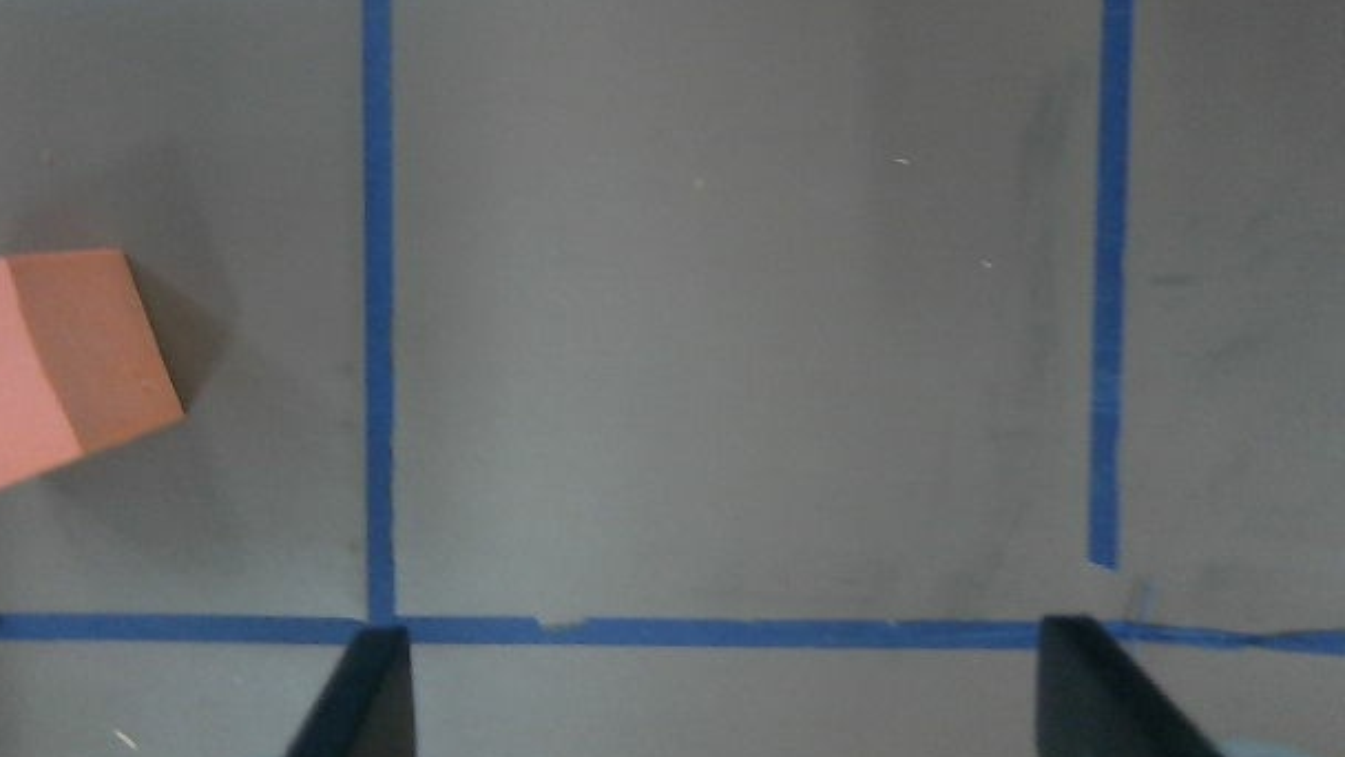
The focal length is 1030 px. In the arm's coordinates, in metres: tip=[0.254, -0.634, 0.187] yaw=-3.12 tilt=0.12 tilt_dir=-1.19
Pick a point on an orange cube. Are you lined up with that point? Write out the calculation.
Orange cube: pixel (49, 372)
Spot straight below the gripper: (707, 450)
Error right in the picture ≈ -0.190 m
Error up in the picture ≈ 0.035 m
Picture right, in the arm's axes = (cos(yaw), sin(yaw)) = (cos(-3.12), sin(-3.12)) = (-1.000, -0.022)
Picture up, in the arm's axes = (-sin(yaw), cos(yaw)) = (0.022, -1.000)
Move = error right × picture right + error up × picture up = -0.190 × (-1.000, -0.022) + 0.035 × (0.022, -1.000) = (0.191, -0.031) m
Goal = tip + move = (0.254, -0.634) + (0.191, -0.031) = (0.445, -0.665) m
Distance to move = √(0.191² + (-0.031)²) = 0.193 m
Lined up (within 0.02 m)? 0.193 ≥ 0.02, so no
